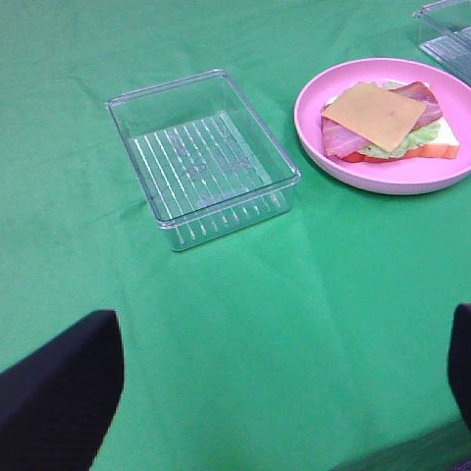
Question: can u tell if the cheese at pixel (381, 115) is left or right of gripper
Tell me briefly.
Answer: Hmm, right.

Question: From the jaws, how far left or right is the plate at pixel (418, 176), in centimeters? Tell me briefly.
Answer: 14.3 centimetres right or so.

Question: If the end effector travels 70 centimetres straight along where it's pointed, does it stop short of the cheese at pixel (381, 115)? Yes or no?
Answer: no

